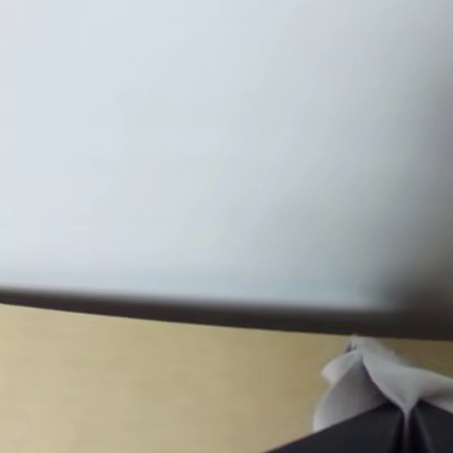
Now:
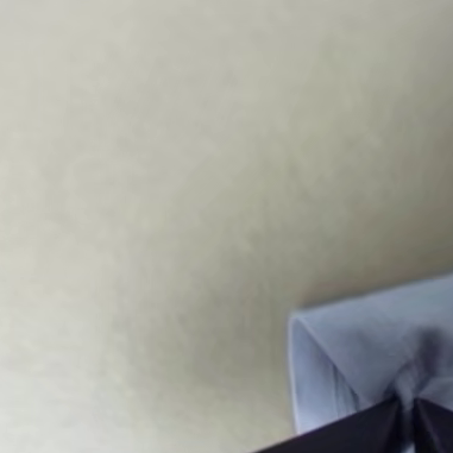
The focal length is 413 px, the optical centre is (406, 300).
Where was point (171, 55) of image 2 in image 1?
out of view
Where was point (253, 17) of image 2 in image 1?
out of view
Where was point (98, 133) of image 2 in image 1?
out of view
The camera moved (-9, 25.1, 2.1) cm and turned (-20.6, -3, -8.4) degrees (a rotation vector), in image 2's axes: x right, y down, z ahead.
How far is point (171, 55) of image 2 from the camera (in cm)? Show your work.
In image 1: out of view, so can't triangulate
Estimated depth ≈ 11.6 cm
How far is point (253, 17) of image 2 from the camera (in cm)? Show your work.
In image 1: out of view, so can't triangulate
Estimated depth ≈ 12.9 cm
